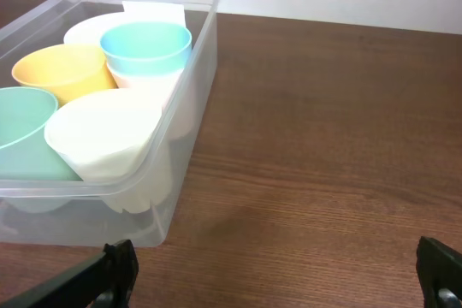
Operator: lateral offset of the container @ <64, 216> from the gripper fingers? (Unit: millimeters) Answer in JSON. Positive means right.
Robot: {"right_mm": -143}
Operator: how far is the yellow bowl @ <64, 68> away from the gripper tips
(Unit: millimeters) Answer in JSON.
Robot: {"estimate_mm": 292}
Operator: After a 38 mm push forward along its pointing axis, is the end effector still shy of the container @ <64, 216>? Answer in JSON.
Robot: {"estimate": true}
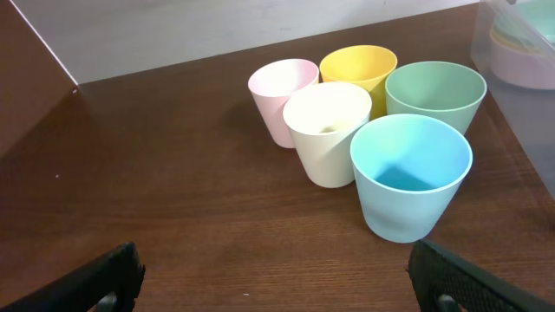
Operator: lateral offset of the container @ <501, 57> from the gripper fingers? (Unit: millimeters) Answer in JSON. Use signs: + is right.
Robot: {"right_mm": 239}
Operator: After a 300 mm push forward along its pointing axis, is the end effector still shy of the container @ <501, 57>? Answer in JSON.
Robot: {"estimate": false}
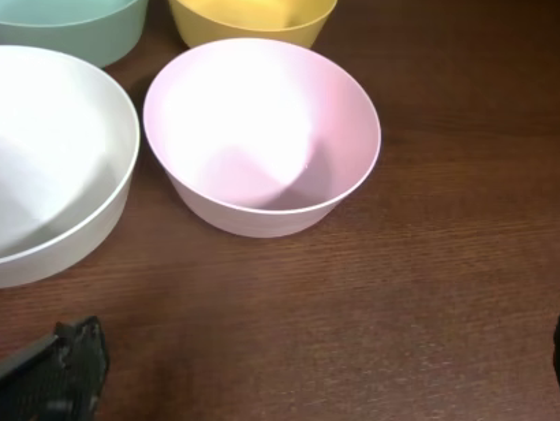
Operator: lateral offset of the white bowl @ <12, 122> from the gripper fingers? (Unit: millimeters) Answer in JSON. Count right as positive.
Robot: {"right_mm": -163}
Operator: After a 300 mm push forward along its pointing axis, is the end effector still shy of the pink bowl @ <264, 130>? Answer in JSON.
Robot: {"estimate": false}
